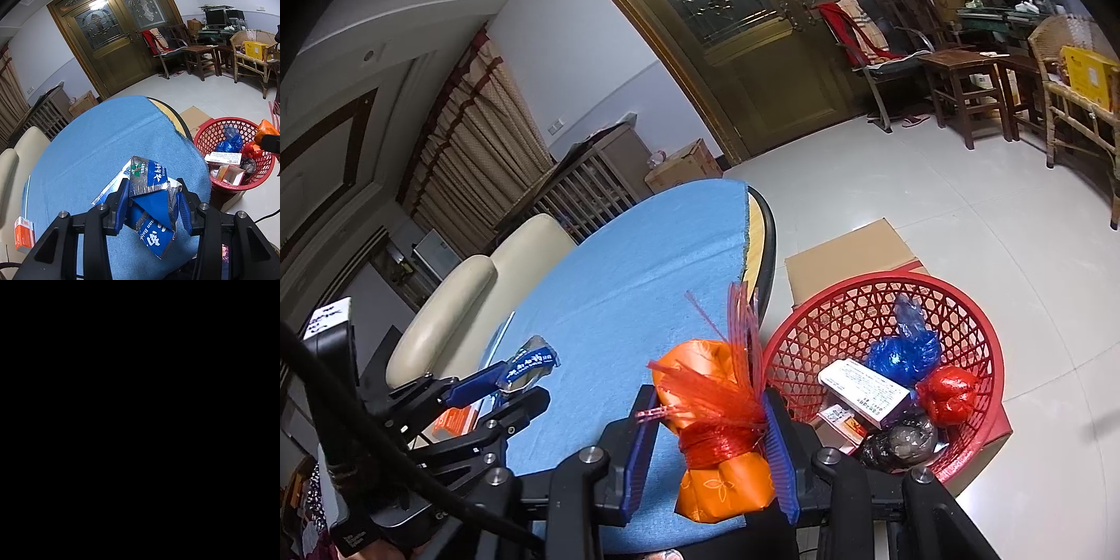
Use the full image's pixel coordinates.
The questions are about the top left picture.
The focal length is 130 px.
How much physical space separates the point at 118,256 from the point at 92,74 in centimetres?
266.2

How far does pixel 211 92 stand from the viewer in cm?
141.2

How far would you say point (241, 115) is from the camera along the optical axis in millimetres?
987

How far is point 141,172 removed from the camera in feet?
0.41

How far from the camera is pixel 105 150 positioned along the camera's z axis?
404mm

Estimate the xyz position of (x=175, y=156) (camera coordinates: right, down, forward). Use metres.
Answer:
(0.080, 0.036, 0.286)

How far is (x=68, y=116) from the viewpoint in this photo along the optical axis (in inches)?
77.92

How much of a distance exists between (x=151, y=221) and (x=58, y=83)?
2808 mm

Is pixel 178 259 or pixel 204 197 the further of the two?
pixel 204 197

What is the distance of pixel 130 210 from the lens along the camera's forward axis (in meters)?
0.11

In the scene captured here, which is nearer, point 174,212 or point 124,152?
point 174,212

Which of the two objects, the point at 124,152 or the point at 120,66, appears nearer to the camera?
the point at 124,152

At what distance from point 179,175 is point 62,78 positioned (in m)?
2.71

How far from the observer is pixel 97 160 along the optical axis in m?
0.39

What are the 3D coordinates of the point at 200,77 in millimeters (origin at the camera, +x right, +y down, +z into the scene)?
(924, -999, 1752)

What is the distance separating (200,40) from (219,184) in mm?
2887

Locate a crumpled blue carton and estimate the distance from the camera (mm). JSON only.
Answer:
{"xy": [151, 194], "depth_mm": 104}

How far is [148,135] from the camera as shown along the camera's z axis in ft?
1.21
